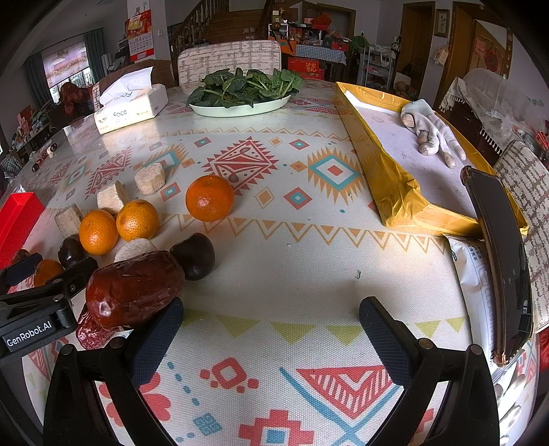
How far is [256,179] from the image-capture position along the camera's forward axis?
181mm

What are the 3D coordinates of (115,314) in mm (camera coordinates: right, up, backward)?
(-63, -31, -64)

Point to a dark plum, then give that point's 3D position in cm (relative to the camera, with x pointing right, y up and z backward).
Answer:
(195, 256), at (-4.2, -1.1, -11.0)

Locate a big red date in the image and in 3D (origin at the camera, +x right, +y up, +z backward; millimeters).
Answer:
[134, 288], at (-56, -21, -72)

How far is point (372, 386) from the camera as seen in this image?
84 millimetres

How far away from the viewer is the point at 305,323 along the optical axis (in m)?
0.109

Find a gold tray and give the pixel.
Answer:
[398,185]

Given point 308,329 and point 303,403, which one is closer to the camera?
point 303,403

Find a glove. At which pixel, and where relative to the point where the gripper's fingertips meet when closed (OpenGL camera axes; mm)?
(429, 132), offset (247, 201, -101)

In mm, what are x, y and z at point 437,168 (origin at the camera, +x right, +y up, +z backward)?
(225, 93, -208)

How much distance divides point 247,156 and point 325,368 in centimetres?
19.6

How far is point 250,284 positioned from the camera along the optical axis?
0.124m

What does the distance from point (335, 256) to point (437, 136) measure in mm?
285

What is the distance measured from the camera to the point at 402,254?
0.442 ft

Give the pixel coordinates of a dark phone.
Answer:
(501, 254)

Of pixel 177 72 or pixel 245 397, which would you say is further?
pixel 177 72

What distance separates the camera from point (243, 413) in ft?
0.259

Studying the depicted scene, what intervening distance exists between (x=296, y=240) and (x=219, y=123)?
218 millimetres

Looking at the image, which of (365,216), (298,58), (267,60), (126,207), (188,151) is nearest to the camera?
(126,207)

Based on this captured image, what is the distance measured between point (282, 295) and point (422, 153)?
277mm

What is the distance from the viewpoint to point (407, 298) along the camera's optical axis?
115 mm

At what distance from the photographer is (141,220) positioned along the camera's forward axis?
124 mm
